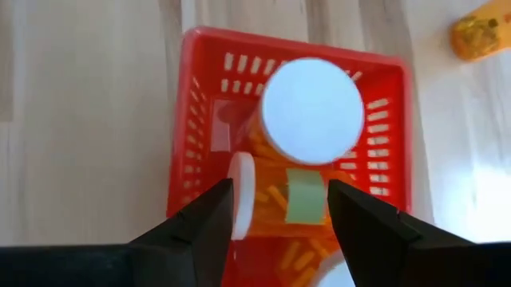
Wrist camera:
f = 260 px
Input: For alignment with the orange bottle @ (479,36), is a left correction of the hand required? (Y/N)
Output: N
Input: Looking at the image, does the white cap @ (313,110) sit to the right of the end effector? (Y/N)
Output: Y
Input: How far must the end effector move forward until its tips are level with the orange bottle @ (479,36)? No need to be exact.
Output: Approx. 12 centimetres.
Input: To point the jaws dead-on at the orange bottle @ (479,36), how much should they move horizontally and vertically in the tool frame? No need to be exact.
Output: Shift 16 centimetres to the right and 6 centimetres up.
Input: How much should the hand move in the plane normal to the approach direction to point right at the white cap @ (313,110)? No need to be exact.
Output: In the gripper's frame, pointing the fingers straight at the white cap @ (313,110) calls for a shift of 1 centimetre to the right and 3 centimetres up.
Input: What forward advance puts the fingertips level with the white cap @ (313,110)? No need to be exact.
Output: 1 centimetre in the pointing direction.
